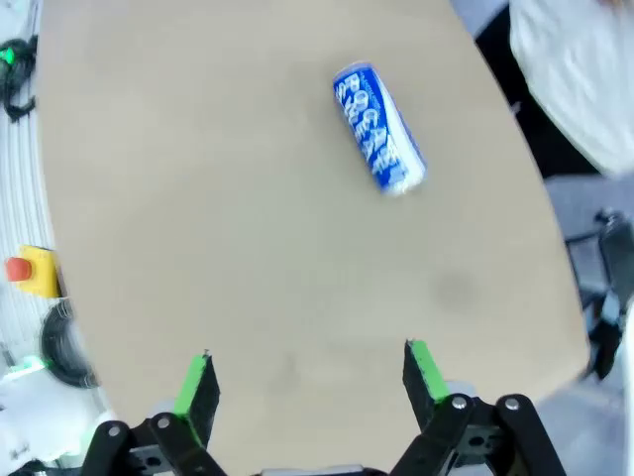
**Any idea how far the red emergency-stop button at x=18, y=267 is from the blue can at x=386, y=143? Give it in cm. Answer in a sentence.**
The direct distance between the red emergency-stop button at x=18, y=267 and the blue can at x=386, y=143 works out to 52.1 centimetres.

**I'm about to grab the blue can. How wide is it? Give it in cm. Answer in a sentence.**
The blue can measures 5.1 centimetres across.

